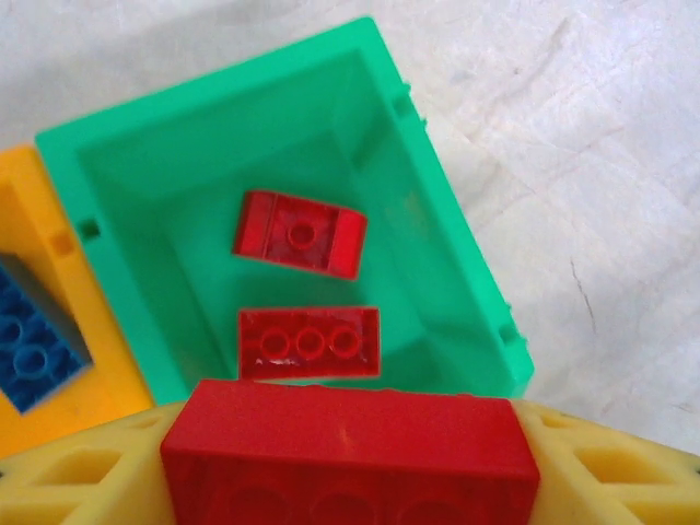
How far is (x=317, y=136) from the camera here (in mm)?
220

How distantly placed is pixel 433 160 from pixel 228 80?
75 mm

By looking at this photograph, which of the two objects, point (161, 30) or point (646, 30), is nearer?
point (161, 30)

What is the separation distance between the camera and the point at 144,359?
134mm

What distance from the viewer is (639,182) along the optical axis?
0.248 meters

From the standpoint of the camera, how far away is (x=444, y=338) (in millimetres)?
201

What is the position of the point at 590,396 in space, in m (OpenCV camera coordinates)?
(0.139, 0.075, 0.239)

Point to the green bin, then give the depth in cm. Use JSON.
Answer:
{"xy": [459, 275], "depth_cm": 15.5}

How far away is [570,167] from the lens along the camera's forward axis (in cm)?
24.3

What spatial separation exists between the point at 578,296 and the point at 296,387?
0.210 metres

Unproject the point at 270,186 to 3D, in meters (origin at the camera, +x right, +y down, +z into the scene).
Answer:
(-0.037, -0.039, 0.217)

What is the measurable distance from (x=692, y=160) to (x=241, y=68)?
26.7cm

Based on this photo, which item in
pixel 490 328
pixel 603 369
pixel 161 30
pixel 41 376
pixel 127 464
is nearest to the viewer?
pixel 127 464

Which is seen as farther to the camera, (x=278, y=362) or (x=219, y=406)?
(x=278, y=362)

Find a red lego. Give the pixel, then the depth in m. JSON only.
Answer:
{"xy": [350, 448], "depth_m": 0.074}

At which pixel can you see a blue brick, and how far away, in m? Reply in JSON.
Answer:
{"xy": [32, 348], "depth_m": 0.179}

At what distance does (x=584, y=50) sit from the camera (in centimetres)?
24.7

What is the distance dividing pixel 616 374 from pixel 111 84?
12.29 inches

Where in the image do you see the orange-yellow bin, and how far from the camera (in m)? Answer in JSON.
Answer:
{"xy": [27, 209], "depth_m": 0.133}

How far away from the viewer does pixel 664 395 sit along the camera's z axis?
0.805 ft

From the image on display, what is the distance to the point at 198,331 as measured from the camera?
0.184 m
